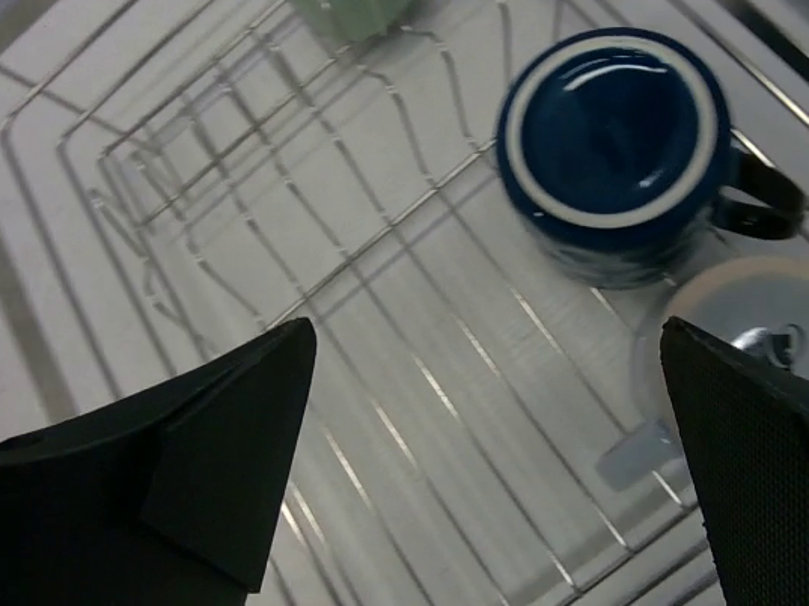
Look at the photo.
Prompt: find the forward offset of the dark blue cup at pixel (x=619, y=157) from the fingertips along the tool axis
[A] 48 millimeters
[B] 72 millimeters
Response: [B]

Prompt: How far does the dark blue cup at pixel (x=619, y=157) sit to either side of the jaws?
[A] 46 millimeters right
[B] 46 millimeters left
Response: [A]

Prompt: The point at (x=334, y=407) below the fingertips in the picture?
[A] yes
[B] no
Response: [A]

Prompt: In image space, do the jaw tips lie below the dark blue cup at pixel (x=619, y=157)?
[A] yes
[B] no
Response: [A]

